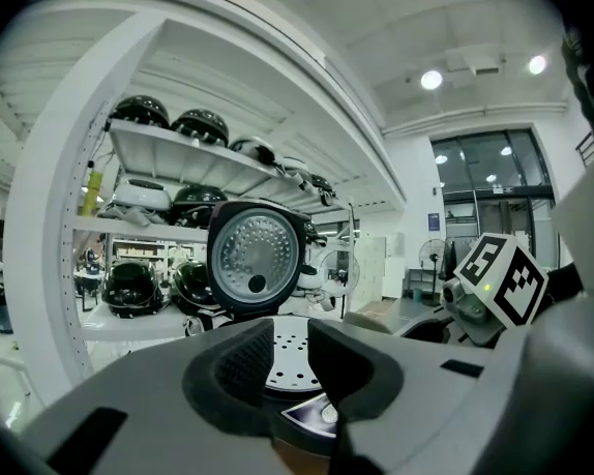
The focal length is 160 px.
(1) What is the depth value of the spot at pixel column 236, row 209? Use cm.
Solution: 30.6 cm
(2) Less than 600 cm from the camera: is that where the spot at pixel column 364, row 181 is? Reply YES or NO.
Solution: YES
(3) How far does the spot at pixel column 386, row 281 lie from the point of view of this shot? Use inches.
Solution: 145.5 in
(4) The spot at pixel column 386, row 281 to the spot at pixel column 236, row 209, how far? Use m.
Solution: 4.354 m
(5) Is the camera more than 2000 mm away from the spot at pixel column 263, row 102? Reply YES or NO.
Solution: NO
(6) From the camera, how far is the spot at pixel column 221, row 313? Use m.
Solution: 0.663 m
